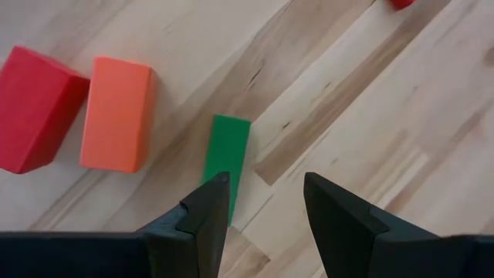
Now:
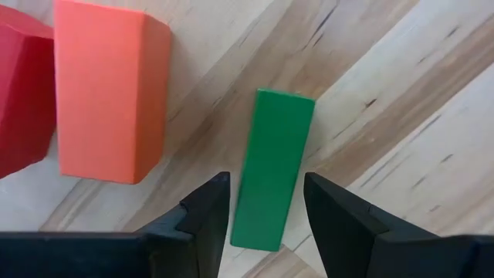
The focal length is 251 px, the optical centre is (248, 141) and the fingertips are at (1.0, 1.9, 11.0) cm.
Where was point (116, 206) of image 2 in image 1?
[108, 198]
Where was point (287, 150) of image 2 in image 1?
[234, 154]
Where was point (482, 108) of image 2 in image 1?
[350, 130]
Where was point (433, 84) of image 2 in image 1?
[320, 115]
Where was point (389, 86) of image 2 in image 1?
[295, 115]
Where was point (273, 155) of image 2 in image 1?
[225, 158]
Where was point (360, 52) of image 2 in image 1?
[277, 94]
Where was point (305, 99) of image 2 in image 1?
[245, 121]
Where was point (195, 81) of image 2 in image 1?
[173, 109]
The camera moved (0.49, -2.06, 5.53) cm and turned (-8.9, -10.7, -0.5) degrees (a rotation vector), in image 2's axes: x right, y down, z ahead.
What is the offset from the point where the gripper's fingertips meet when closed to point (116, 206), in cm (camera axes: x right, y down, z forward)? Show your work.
Same point in image 1: (108, 198)
Lens distortion: small
Corrected for the turn = (108, 198) rotated by (8.9, 10.7, 0.5) degrees = (166, 154)
Disparity in y = 154 − 206 = -52 px
Pixels from centre = 154 − 141 = 13 px
Depth = (focal length × move down − pixels from centre × move ahead) / disparity = (251 × (-2.06) − 13 × 5.53) / (-52) = (-517.06 − 71.89) / (-52) = -588.95 / (-52) = 11.3 cm
Right of the camera = (x − centre x) × depth / focal length = (116 − 248) × 11.3 / 251 = -5.9 cm
Down from the camera = (y − centre y) × depth / focal length = (206 − 141) × 11.3 / 251 = 2.9 cm
From the fingertips = (right, down, depth) − fingertips = (-5.9, 2.9, 11.3) − (1.0, 1.9, 11.0) = (-6.9, 1.0, 0.3) cm
If I closed now, would that point be between the fingertips? no
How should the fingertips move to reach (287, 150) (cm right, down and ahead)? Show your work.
Same point in image 1: (234, 154)
Lens distortion: small
Corrected for the turn = (234, 154) rotated by (8.9, 10.7, 0.5) degrees = (281, 115)
Disparity in y = 115 − 150 = -35 px
Pixels from centre = 115 − 141 = -26 px
Depth = (focal length × move down − pixels from centre × move ahead) / disparity = (251 × (-2.06) − (-26) × 5.53) / (-35) = (-517.06 − (-143.78)) / (-35) = -373.28 / (-35) = 10.7 cm
Right of the camera = (x − centre x) × depth / focal length = (287 − 248) × 10.7 / 251 = 1.7 cm
Down from the camera = (y − centre y) × depth / focal length = (150 − 141) × 10.7 / 251 = 0.4 cm
From the fingertips = (right, down, depth) − fingertips = (1.7, 0.4, 10.7) − (1.0, 1.9, 11.0) = (0.7, -1.5, -0.3) cm
If I closed now, would that point be between the fingertips? maybe
